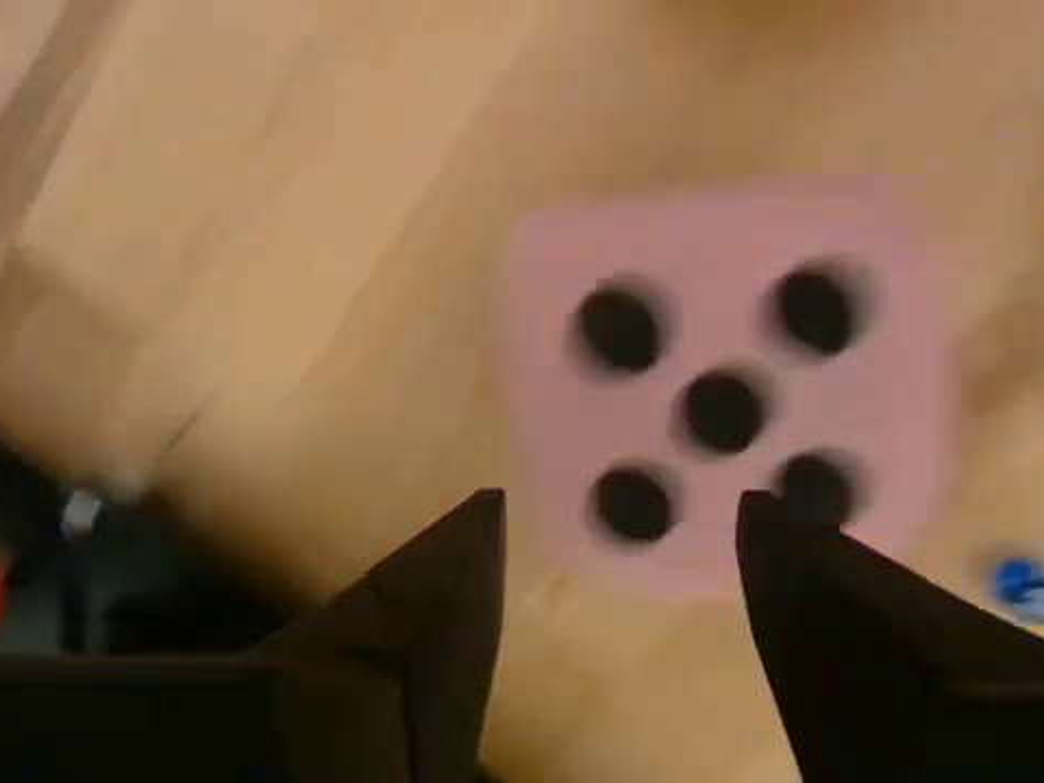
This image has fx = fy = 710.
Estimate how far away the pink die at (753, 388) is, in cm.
20.1
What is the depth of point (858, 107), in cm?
18.2
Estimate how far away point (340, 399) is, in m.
0.208
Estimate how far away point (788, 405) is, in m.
0.202
